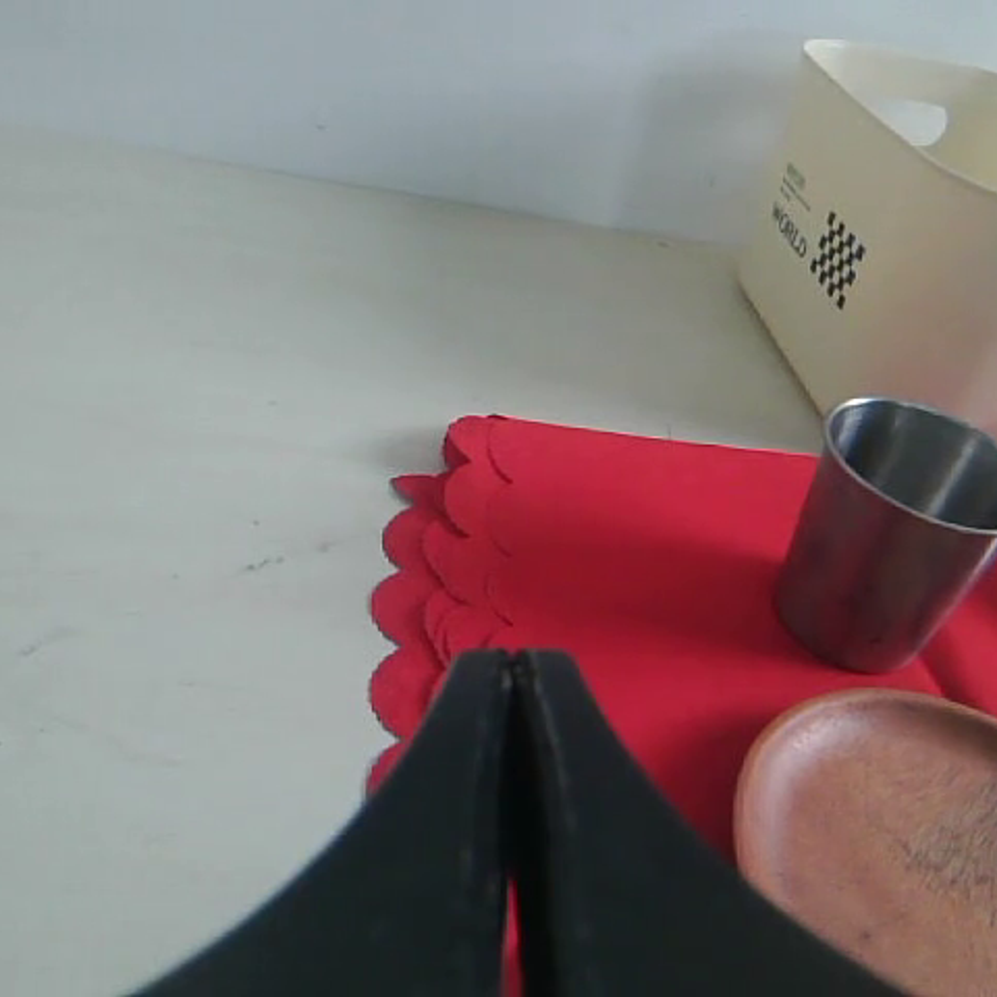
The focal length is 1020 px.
Which side should I shove the wooden plate at 908,825 from, right or left, so it slides out of the frame across the more distant side edge?
right
If the camera pans right, will the wooden plate at 908,825 drift toward the middle of the frame?
yes
